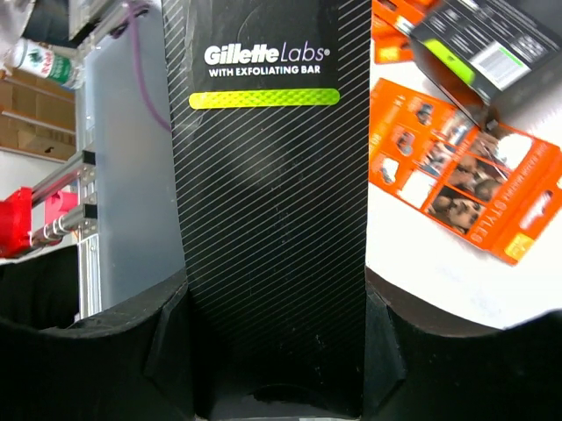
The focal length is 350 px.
Q1. Judging by depth only, is pixel (411, 208) nearer to the viewer than pixel (171, 287)? Return a boolean.
A1. False

Q2. What's the camera's distance to pixel (283, 52) (cm)? Digits only.
A2. 8.3

Q3. If I'm looking through this camera, how far away is pixel (193, 180) (cm)? Digits only.
A3. 9.2

Q4. Could you tell me how far apart pixel (283, 52) and pixel (240, 32) really are (cm)? Digits only.
A4. 1.1

Q5. distance from camera to pixel (240, 32) (cm)? Digits only.
A5. 8.3

Q6. Please identify which of pixel (457, 158) and pixel (363, 263) is nearest the camera.
A6. pixel (363, 263)

